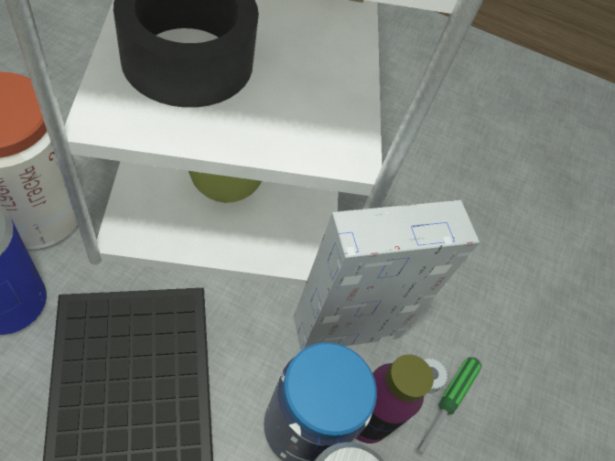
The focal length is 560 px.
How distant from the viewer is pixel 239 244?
0.547m

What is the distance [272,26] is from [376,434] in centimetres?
35.1

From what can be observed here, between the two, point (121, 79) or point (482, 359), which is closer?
point (121, 79)

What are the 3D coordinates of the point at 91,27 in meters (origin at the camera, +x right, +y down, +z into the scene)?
(-0.273, -0.257, 0.694)

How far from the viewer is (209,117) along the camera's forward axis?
41.8 centimetres

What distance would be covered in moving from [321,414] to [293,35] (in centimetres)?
31.1

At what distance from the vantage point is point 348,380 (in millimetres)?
386

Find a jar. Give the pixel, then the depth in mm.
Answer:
(319,402), 374 mm

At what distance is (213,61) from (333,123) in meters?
0.103

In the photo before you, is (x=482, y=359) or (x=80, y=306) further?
(x=482, y=359)

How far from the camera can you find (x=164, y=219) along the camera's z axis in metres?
0.547

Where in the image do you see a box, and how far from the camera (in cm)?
(381, 271), 39.7 cm

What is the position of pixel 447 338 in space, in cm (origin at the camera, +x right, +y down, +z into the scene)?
(13.3, 10.4, 54.8)

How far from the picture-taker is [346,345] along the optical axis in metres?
0.523

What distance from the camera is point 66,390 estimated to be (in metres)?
0.444

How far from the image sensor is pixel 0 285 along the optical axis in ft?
1.344

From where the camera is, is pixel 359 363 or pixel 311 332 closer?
pixel 359 363

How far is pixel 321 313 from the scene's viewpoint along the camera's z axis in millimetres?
441

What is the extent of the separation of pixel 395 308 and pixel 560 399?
196 millimetres
